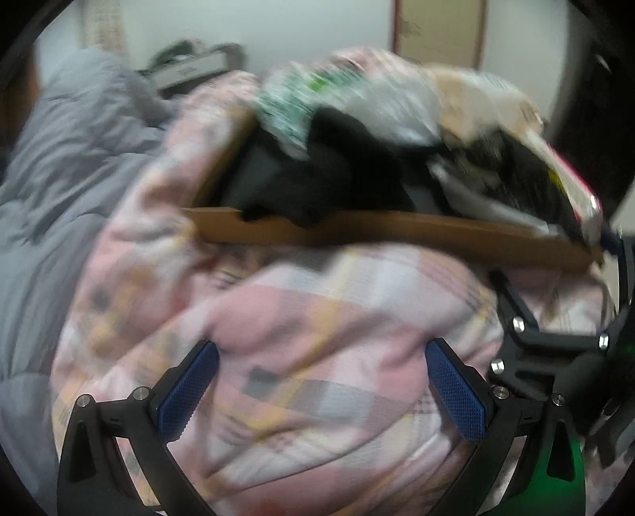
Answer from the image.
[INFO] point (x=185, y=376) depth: 7.6 cm
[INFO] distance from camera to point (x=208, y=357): 9.5 cm
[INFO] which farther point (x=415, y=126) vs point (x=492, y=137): point (x=415, y=126)
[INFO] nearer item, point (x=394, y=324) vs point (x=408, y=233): point (x=394, y=324)
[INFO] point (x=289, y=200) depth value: 10.0 cm
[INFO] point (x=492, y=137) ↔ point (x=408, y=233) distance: 8.9 cm
